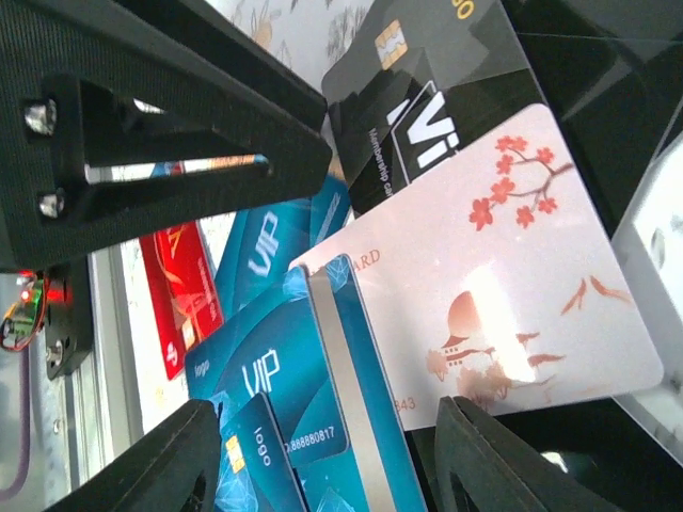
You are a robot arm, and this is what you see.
### if the hand moves 2 inches straight ahead, does it still fall short of the orange drawing at pixel [512, 144]
a: No
b: Yes
a

### vertical distance from gripper axis to the orange drawing at pixel [512, 144] (tool frame)?
a: down: 2 inches
b: up: 2 inches
b

### The blue VIP credit card at pixel [264, 491] within 3.3 inches of the fingers' ends?
a: Yes
b: No
a

### Is the orange drawing at pixel [512, 144] sitting left or right of the fingertips?
a: left
b: right
b

